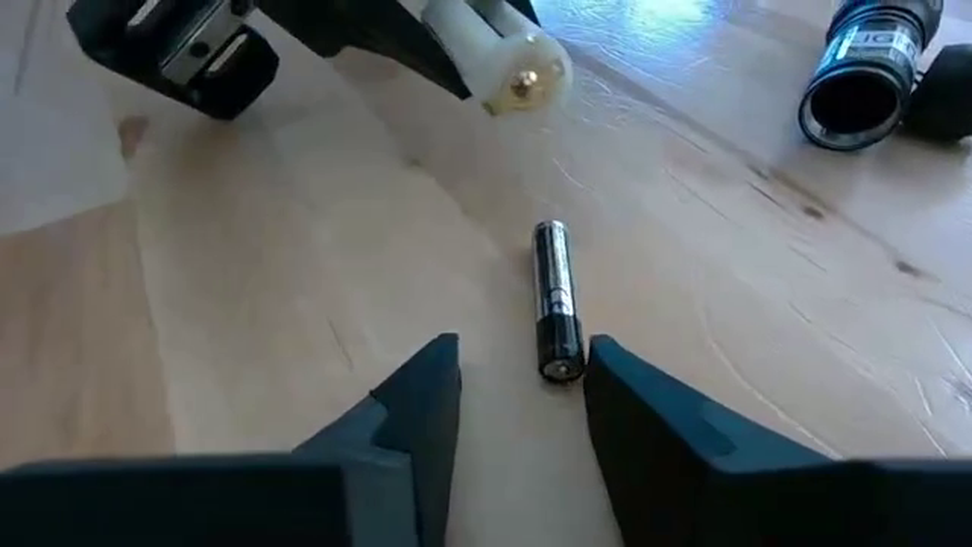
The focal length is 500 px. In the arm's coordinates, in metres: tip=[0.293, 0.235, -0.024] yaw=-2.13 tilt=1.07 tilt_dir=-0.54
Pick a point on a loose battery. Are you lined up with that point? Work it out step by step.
Loose battery: pixel (556, 298)
Where the gripper would land if lowered straight down: (534, 358)
Offset right in the image ≈ 0.005 m
Offset up in the image ≈ 0.010 m
Image right, in the arm's axes = (cos(yaw), sin(yaw)) = (cos(-2.13), sin(-2.13)) = (-0.531, -0.848)
Image up, in the arm's axes = (-sin(yaw), cos(yaw)) = (0.848, -0.531)
Move = offset right × image right + offset up × image up = 0.005 × (-0.531, -0.848) + 0.010 × (0.848, -0.531) = (0.006, -0.010) m
Goal = tip + move = (0.293, 0.235) + (0.006, -0.010) = (0.299, 0.225) m
Distance to move = √(0.006² + (-0.010)²) = 0.012 m
Lined up (within 0.02 m)? 0.012 < 0.02, so yes
